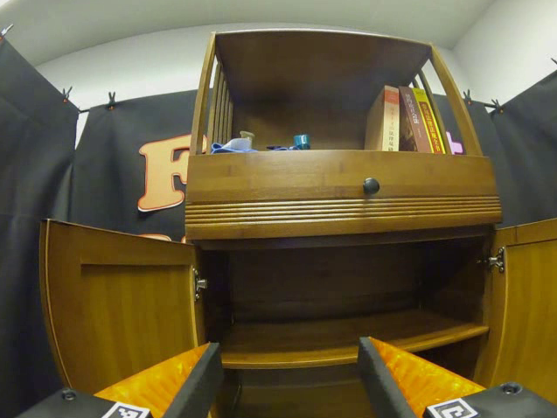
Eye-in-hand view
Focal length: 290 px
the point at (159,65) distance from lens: 69.4 in
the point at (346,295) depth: 28.4 in
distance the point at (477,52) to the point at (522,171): 56.6 in
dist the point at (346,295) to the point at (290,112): 27.5 in
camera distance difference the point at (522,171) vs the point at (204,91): 15.2 in
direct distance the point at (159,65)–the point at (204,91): 68.7 in
